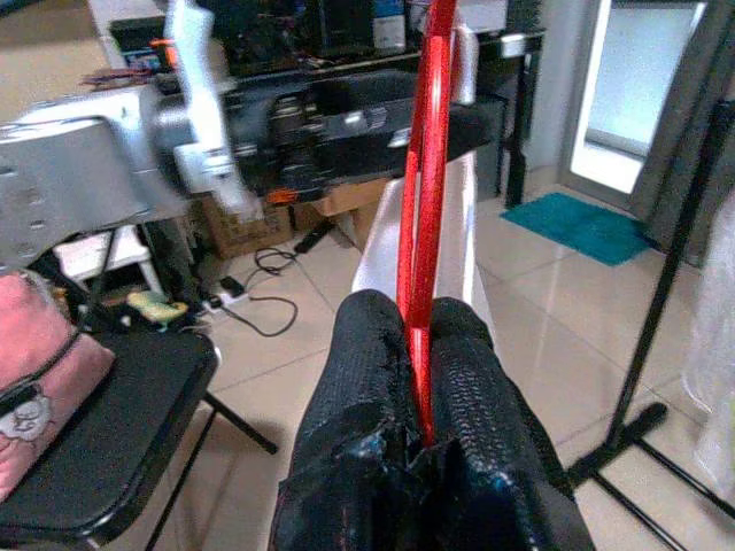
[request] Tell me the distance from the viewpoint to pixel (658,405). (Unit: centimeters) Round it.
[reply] 99 centimeters.
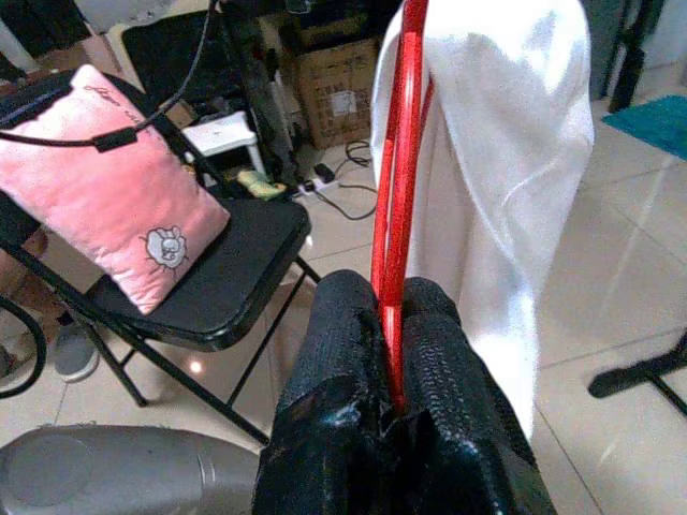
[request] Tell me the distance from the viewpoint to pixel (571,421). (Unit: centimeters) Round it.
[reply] 84 centimeters.
